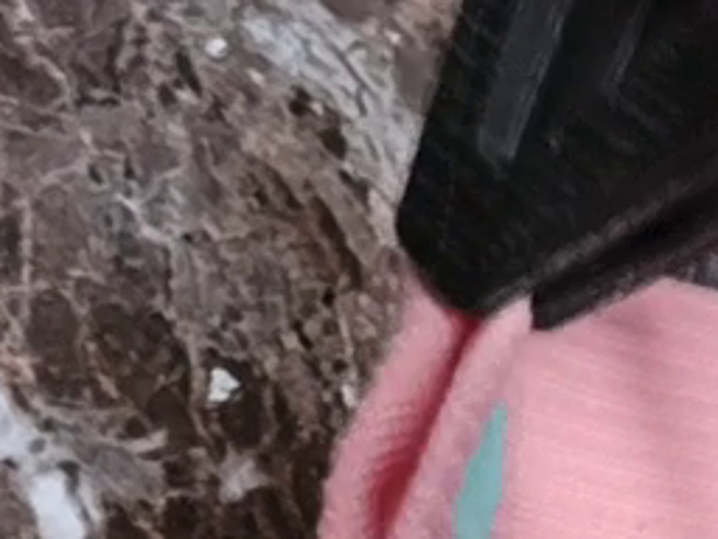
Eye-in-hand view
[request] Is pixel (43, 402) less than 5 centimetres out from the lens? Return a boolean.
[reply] false
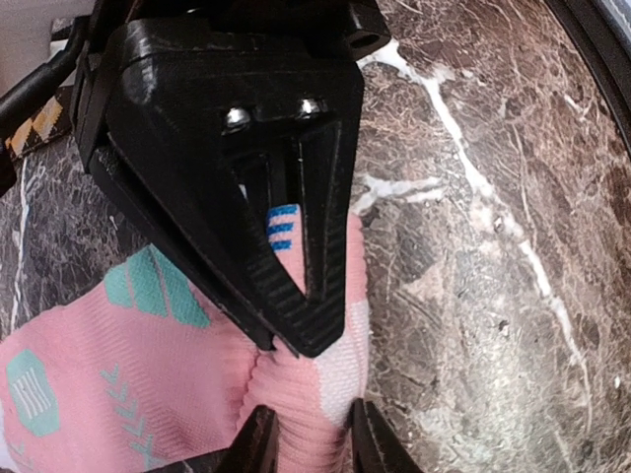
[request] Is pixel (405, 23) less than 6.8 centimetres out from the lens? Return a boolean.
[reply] false
